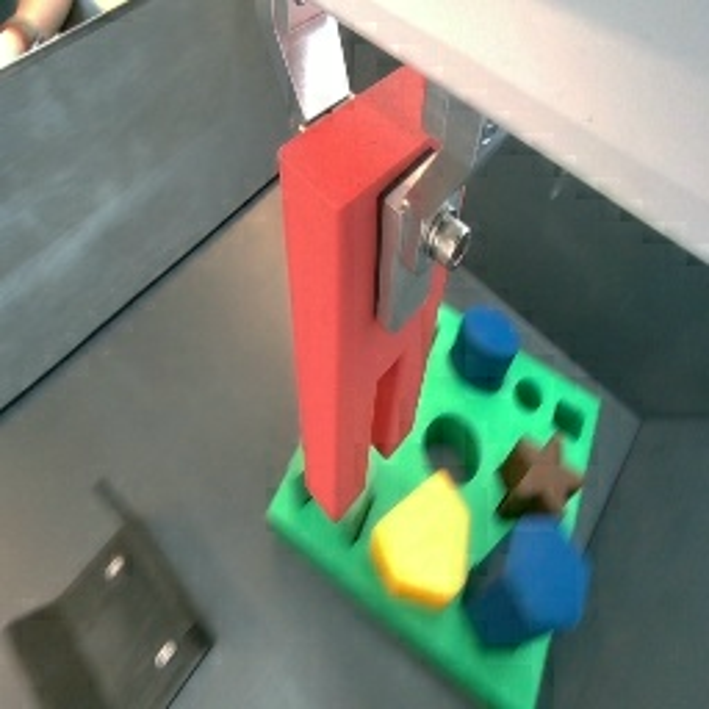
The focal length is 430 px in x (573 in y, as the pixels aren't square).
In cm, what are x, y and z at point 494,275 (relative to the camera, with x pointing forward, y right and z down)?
(52.2, 17.9, -7.2)

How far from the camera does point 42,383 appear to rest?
0.462 m

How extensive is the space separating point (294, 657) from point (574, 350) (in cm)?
38.0

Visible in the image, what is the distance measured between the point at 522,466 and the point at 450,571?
3.67 inches

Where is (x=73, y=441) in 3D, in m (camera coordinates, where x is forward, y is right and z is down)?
(0.437, -0.278, 0.067)

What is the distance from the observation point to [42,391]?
0.458 meters

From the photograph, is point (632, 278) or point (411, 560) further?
point (632, 278)

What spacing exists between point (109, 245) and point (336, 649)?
0.406 metres

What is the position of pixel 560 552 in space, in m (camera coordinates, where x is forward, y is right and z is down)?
(0.258, 0.129, 0.089)

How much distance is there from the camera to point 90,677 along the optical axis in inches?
13.59

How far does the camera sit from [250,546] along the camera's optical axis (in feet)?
1.314

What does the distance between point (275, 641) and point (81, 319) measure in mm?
335

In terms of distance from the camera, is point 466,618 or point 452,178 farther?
point 466,618

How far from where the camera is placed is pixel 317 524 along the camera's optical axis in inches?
14.18

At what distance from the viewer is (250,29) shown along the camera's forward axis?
572 millimetres

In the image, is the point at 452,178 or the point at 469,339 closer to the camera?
the point at 452,178

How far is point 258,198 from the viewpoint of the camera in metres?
0.585

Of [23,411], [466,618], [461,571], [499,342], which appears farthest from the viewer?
[23,411]

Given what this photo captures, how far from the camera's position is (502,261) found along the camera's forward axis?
0.507m

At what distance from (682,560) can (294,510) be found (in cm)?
31.6

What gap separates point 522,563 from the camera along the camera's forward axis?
0.255 metres

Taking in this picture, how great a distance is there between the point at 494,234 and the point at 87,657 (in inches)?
19.98

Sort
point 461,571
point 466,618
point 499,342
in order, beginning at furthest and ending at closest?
point 499,342 → point 466,618 → point 461,571
